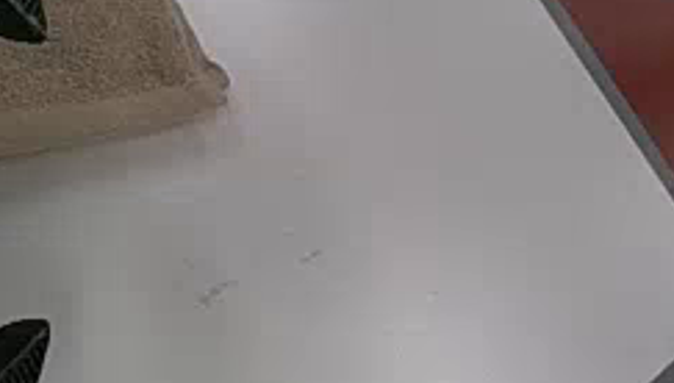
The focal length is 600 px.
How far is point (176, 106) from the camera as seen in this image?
262mm

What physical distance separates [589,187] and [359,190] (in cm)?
16.7

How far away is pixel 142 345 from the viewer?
0.729ft

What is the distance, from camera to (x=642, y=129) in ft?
6.739

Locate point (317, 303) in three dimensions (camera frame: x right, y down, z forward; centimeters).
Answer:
(-0.9, 4.9, 26.5)

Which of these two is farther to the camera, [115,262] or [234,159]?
[234,159]

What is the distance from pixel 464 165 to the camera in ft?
1.121

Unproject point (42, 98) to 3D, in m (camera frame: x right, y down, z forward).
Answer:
(-0.120, -0.038, 0.235)

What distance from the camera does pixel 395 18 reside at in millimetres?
365

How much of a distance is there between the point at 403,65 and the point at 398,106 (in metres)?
0.031

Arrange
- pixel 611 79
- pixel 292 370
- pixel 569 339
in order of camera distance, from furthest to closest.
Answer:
1. pixel 611 79
2. pixel 569 339
3. pixel 292 370

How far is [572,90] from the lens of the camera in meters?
0.420

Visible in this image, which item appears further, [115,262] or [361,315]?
[361,315]

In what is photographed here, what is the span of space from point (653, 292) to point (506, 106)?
139 millimetres

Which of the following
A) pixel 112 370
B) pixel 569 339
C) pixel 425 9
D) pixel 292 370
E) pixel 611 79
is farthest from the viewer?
pixel 611 79

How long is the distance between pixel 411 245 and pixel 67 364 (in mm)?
167

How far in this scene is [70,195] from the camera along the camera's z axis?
0.230 m

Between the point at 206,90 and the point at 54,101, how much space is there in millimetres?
65

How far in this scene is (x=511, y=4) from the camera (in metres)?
0.428

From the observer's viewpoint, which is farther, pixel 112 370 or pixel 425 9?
pixel 425 9

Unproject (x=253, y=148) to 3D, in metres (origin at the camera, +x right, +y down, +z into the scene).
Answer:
(-0.040, -0.020, 0.280)

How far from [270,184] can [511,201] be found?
147 mm

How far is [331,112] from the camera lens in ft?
1.023
